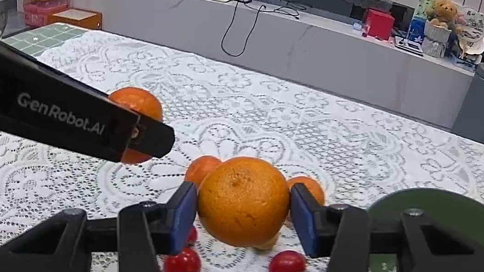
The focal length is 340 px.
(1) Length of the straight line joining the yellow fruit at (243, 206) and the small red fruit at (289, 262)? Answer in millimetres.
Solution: The distance is about 148 mm.
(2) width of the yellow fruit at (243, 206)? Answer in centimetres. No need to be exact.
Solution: Roughly 4 cm.
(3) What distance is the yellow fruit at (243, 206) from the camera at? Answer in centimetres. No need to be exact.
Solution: Roughly 14 cm.
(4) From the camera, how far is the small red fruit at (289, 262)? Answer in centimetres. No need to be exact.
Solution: 26 cm, roughly.
